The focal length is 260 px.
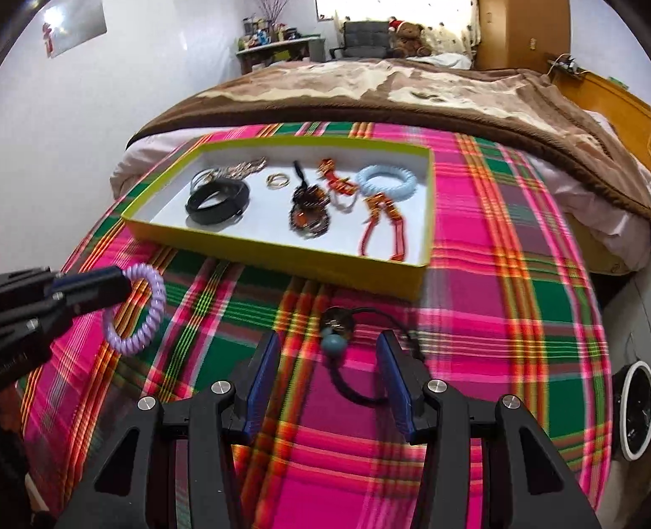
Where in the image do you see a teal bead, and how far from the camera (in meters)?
(333, 342), 0.127 meters

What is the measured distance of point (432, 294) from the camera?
0.149m

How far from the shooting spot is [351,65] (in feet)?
3.786

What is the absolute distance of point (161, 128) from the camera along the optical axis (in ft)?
1.871

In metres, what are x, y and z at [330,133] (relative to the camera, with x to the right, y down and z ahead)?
(0.007, -0.175, 0.316)

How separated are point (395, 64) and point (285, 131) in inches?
54.99

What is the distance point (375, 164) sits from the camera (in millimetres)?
239

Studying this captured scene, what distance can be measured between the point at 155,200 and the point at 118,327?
15.3 cm

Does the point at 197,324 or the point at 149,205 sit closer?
the point at 197,324

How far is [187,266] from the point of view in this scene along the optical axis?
0.188m

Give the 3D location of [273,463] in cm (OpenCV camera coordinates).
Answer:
(-2.5, 9.6, 9.6)

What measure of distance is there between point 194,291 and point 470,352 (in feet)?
0.604

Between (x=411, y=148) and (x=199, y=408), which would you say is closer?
(x=199, y=408)

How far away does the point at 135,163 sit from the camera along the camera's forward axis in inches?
22.03

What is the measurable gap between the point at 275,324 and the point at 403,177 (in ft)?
0.569

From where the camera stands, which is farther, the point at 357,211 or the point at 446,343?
the point at 357,211

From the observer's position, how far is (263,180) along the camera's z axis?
254 mm

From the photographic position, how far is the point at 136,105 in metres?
1.041

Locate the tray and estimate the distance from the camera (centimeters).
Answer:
(286, 252), 14.7 centimeters
